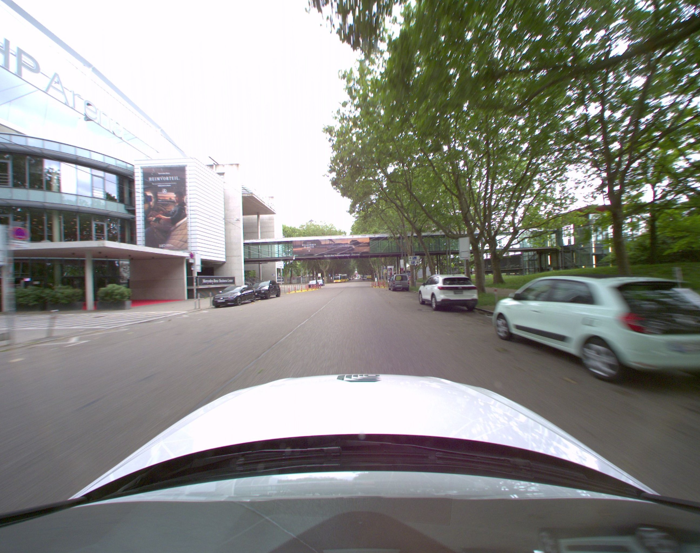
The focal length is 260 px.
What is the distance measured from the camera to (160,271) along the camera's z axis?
2615cm

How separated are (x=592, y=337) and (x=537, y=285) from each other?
68.3 inches

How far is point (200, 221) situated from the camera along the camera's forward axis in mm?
28013

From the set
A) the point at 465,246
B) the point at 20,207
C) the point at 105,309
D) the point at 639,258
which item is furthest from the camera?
the point at 639,258

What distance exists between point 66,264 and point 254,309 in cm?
2269

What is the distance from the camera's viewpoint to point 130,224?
28765 mm

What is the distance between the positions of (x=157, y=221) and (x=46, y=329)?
64.1 feet

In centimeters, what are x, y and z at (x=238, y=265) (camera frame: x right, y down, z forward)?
(-1569, -132, 3529)

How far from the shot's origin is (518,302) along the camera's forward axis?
578 centimetres

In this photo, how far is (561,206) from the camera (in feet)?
88.2

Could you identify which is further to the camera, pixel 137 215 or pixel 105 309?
pixel 137 215

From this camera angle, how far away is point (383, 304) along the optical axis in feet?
47.7

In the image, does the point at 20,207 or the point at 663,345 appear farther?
the point at 20,207

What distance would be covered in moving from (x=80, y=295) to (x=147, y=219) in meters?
11.5

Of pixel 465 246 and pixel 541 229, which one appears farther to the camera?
pixel 541 229

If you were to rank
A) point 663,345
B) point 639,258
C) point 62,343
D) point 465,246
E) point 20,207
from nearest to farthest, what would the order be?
point 663,345, point 62,343, point 465,246, point 20,207, point 639,258

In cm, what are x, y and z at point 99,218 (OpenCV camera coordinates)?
(-2563, -559, 2625)

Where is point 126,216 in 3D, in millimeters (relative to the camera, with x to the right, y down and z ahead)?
(-23663, -5933, 27101)

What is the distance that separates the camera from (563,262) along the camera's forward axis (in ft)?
130

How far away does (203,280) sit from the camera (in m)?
28.2

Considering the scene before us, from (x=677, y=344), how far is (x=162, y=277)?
107 ft

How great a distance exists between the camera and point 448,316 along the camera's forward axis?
32.9 feet

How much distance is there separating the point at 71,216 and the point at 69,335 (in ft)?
76.3
